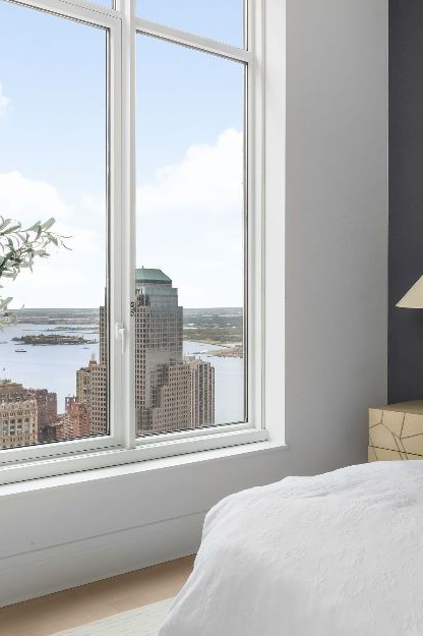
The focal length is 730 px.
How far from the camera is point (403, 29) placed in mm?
3933

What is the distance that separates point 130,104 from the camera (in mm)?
3089

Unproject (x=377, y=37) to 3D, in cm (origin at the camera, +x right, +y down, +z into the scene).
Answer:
(89, -151, 394)

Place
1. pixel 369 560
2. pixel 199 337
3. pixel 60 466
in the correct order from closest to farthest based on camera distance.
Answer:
pixel 369 560 → pixel 60 466 → pixel 199 337

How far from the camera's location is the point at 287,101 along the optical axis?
350cm

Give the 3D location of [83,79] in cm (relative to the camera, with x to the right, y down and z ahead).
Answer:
(-53, -98, 301)

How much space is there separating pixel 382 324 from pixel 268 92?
137 centimetres

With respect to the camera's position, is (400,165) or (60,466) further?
(400,165)

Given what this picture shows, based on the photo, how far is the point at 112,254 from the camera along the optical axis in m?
3.08

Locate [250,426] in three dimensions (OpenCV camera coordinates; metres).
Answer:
(0.19, 0.54, 3.59)

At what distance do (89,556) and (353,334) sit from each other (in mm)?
1789

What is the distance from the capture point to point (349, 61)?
378 centimetres

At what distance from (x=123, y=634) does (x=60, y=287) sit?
1338 mm

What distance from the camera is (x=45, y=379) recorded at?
2.89 metres

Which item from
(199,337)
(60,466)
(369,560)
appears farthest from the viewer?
(199,337)

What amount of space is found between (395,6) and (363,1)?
230 millimetres

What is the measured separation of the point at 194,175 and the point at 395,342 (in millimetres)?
1460

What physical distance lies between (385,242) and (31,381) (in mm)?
2118

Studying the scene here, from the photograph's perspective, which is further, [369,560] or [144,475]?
[144,475]

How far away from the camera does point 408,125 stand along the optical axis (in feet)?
12.8

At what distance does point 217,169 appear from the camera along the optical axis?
349 cm

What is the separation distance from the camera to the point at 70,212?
298 centimetres

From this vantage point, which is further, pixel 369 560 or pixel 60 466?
pixel 60 466
